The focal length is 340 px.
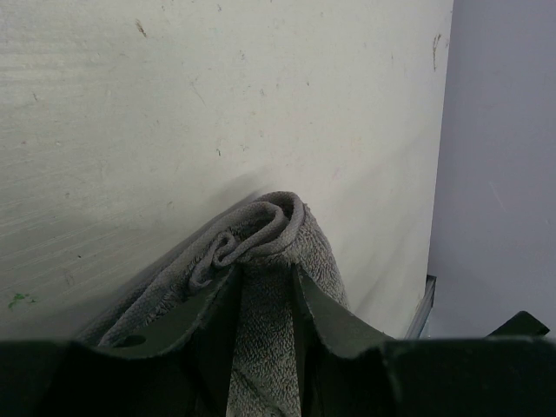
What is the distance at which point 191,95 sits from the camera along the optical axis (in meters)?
0.130

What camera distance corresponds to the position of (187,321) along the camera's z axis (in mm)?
85

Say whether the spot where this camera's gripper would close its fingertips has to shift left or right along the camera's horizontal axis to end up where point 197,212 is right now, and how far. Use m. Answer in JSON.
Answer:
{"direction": "left", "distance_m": 0.028}

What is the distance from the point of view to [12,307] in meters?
0.092

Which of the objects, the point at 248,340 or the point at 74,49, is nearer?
the point at 74,49

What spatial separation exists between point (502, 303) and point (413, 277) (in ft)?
0.798

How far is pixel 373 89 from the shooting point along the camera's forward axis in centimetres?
28.1

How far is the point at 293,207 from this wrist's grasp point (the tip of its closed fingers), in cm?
3.0

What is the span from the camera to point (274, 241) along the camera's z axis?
143mm

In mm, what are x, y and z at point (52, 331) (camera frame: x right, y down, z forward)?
(-70, 36, 101)

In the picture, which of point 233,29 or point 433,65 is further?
point 433,65

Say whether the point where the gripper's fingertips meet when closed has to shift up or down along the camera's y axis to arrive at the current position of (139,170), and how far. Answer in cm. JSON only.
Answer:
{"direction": "up", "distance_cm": 3.8}

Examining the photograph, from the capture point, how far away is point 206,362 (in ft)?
0.266

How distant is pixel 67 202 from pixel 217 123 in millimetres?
67

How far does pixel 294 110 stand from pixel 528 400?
17.7 cm

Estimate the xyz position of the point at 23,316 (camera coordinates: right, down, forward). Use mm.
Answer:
(-73, 30, 94)

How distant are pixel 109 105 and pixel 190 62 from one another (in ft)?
0.123

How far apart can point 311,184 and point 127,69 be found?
0.134 m

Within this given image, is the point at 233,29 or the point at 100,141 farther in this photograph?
the point at 233,29

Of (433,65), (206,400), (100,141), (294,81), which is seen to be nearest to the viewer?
(206,400)

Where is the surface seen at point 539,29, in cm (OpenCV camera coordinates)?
(36.3, -25.8, 47.7)

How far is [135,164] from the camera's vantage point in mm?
115

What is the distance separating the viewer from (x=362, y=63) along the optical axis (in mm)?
256

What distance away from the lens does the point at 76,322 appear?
4.20 inches

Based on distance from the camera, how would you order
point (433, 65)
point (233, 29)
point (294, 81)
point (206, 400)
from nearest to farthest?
point (206, 400)
point (233, 29)
point (294, 81)
point (433, 65)

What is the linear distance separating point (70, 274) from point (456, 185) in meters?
0.641

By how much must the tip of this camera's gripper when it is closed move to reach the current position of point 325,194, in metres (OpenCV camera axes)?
(0.037, -0.036, 0.090)
